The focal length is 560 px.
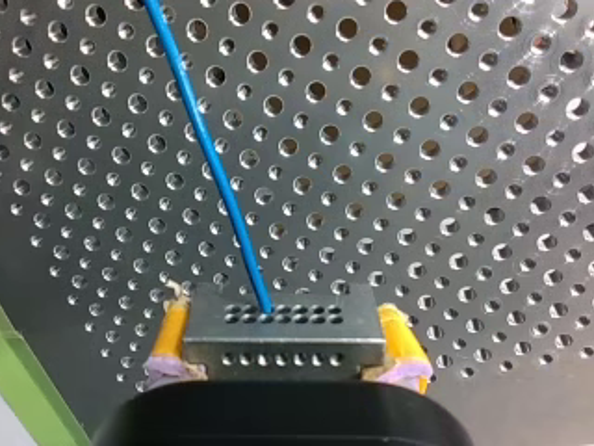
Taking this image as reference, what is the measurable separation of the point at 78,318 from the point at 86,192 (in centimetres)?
8.5

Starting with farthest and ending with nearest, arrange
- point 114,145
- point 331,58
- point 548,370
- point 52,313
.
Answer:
point 52,313 → point 548,370 → point 114,145 → point 331,58

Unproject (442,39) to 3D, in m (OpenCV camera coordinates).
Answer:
(0.059, -0.074, 0.231)

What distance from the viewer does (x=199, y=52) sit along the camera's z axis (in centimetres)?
24.4

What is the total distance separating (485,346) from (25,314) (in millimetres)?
263

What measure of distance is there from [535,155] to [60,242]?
0.788 feet

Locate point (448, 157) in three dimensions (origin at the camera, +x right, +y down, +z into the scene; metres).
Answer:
(0.067, -0.029, 0.253)

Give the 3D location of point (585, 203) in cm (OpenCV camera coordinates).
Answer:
(12.9, -0.9, 25.6)

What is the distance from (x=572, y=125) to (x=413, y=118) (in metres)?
0.07

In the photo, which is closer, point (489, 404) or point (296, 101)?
point (296, 101)

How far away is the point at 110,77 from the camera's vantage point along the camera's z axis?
0.25 meters

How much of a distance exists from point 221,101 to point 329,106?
0.05m

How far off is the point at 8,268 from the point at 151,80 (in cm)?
14.5

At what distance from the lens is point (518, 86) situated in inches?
9.32

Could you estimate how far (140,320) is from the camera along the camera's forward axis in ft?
1.04

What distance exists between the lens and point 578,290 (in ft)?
0.92

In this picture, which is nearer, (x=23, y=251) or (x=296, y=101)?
(x=296, y=101)

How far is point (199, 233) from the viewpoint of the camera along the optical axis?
0.940ft

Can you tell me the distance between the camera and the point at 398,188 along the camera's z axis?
0.862ft

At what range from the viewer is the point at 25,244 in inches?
11.90

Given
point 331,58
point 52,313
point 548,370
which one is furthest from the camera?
point 52,313

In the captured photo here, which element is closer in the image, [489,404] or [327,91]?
[327,91]

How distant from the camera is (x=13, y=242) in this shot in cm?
30.3
